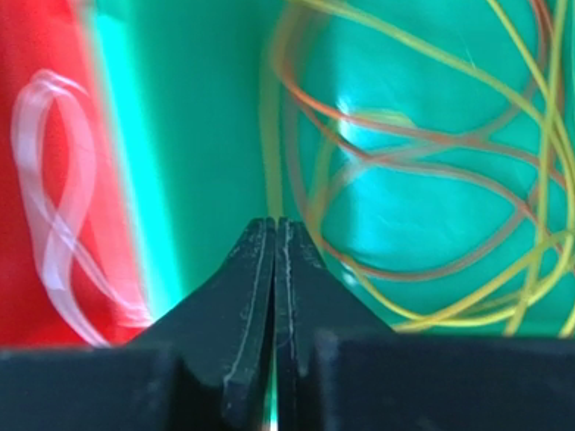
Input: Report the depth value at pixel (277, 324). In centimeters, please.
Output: Roughly 8.8 centimeters
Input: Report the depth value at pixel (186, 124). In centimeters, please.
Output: Roughly 16.9 centimeters
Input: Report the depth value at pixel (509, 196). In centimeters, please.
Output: Roughly 19.9 centimeters
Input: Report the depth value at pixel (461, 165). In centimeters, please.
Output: Roughly 20.2 centimeters
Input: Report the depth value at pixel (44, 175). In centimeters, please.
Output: Roughly 27.0 centimeters
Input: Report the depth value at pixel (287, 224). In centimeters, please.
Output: Roughly 13.7 centimeters
